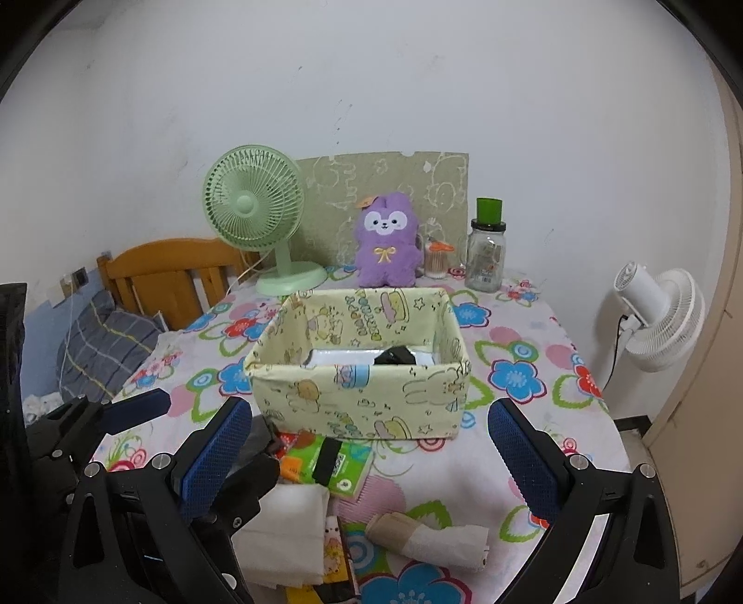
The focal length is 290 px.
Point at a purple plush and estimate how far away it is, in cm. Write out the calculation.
Position in the image: (387, 242)
Opposite edges: (357, 240), (416, 239)
Size in pixels = √((416 - 357)² + (240 - 239)²) = 59 px
Real size ≈ 12.7 cm
Depth = focal length × real size / size in pixels = 290 × 12.7 / 59 = 62.4 cm
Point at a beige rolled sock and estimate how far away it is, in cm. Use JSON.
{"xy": [426, 534], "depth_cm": 16.8}
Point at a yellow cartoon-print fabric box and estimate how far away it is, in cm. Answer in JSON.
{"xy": [362, 395], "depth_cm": 23.3}
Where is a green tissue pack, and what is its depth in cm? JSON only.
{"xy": [334, 462], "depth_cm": 22.8}
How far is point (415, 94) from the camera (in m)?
0.498
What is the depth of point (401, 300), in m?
0.352
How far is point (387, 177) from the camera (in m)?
0.613
